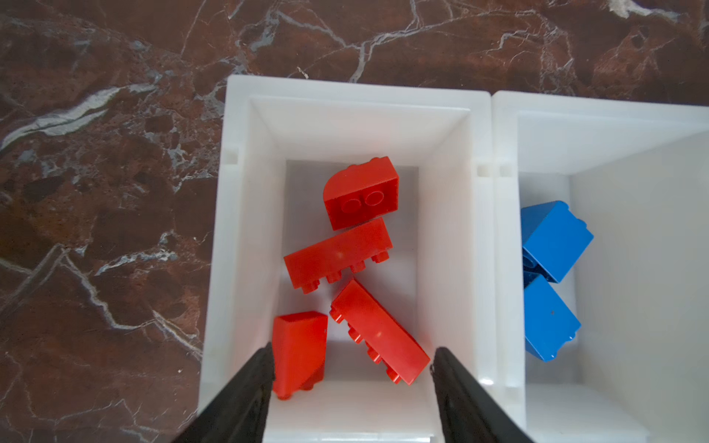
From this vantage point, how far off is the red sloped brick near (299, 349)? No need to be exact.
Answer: Maybe 0.15 metres.
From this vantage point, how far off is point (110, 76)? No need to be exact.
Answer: Maybe 0.19 metres.
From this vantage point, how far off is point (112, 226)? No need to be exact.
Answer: Maybe 0.18 metres.
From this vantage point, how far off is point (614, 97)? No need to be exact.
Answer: Maybe 0.21 metres.
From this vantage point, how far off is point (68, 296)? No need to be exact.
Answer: Maybe 0.17 metres.
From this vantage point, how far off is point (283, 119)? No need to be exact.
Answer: Maybe 0.13 metres.
